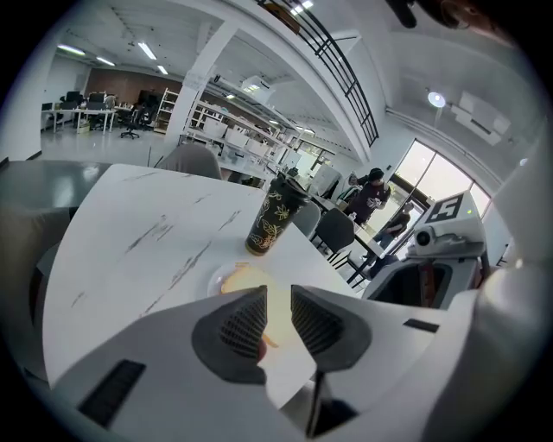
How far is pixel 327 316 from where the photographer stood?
0.218 feet

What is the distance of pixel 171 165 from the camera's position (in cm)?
58.4

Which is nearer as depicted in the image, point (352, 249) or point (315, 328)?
point (315, 328)

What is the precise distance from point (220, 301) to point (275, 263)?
236 mm

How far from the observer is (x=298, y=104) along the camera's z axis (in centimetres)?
287.3

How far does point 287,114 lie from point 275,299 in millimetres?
5432

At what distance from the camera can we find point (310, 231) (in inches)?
33.45

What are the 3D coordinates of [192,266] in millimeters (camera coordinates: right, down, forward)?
(-144, 75, 194)

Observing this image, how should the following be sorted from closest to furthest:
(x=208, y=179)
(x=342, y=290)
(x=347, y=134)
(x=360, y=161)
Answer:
(x=342, y=290) < (x=208, y=179) < (x=347, y=134) < (x=360, y=161)

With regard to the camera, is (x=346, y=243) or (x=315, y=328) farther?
(x=346, y=243)

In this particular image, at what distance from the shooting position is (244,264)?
0.26m

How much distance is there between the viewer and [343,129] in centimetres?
255.4

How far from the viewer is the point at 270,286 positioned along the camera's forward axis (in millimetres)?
243

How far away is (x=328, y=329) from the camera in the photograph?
0.06m

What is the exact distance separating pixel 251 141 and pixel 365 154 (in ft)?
12.54

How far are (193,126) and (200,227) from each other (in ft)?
7.25

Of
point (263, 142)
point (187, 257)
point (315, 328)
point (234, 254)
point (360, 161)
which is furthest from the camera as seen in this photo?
point (360, 161)

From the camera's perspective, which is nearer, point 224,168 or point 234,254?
point 234,254

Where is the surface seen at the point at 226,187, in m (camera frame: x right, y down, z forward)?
(-0.200, -0.139, 0.494)

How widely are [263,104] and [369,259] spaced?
259.5 cm

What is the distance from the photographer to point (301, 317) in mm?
92

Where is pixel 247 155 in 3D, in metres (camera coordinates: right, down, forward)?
(-0.530, -1.203, 2.174)

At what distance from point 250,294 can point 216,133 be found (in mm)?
2300
